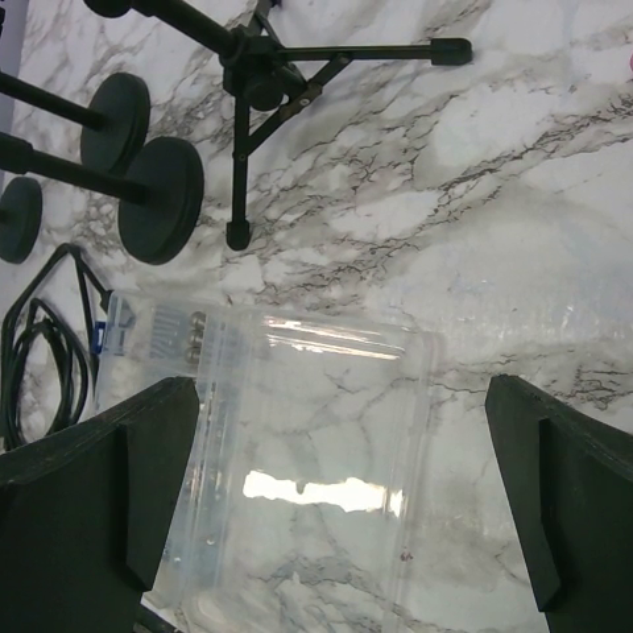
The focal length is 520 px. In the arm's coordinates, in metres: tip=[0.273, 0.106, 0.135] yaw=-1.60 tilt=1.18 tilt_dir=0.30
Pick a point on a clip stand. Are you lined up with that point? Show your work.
Clip stand: at (263, 79)
Where the gripper would land, going straight down: (508, 398)
Offset right in the picture: about -0.105 m
Offset up in the picture: about 0.181 m
Picture right, in the arm's axes = (cos(yaw), sin(yaw)) = (cos(-1.60), sin(-1.60)) = (-0.029, -1.000)
Picture up, in the arm's axes = (-sin(yaw), cos(yaw)) = (1.000, -0.029)
Move = offset right * picture right + offset up * picture up = -0.105 * (-0.029, -1.000) + 0.181 * (1.000, -0.029) = (0.184, 0.100) m
New position = tip + move = (0.273, 0.106) + (0.184, 0.100) = (0.457, 0.206) m
Distance to move = sqrt(0.184^2 + 0.100^2) = 0.209 m
Lined up (within 0.02 m)? 0.209 >= 0.02, so no
